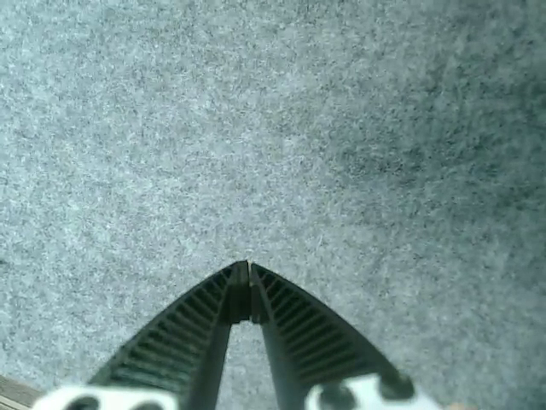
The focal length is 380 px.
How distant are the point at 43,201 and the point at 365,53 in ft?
0.64

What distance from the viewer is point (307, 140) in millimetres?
189

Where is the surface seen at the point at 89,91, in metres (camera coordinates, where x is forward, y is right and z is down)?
(0.209, -0.098, -0.062)

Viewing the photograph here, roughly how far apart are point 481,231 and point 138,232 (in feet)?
0.58

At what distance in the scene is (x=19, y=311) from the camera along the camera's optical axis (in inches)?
9.50

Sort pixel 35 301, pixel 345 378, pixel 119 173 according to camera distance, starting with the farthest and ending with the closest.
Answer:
pixel 35 301 → pixel 119 173 → pixel 345 378

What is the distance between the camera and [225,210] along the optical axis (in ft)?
0.67

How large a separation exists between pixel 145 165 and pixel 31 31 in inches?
3.82

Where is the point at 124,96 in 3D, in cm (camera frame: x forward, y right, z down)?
(20.5, -7.8, -5.8)

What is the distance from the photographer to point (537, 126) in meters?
0.17

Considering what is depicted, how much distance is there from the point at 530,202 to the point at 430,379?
97 mm

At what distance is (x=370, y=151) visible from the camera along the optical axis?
0.18 meters

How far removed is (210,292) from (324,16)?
13.8 cm

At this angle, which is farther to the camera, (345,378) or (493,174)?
(493,174)

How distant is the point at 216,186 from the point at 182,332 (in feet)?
0.39

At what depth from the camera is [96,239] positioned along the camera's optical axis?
0.22 m

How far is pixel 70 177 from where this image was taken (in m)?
0.22

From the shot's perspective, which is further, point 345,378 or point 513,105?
point 513,105

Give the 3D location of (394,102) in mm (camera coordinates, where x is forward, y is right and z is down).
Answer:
(179, 57, -48)

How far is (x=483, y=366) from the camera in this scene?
18.6cm

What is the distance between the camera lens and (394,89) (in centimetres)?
17.8

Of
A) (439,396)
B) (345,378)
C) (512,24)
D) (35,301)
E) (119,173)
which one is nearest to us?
(345,378)
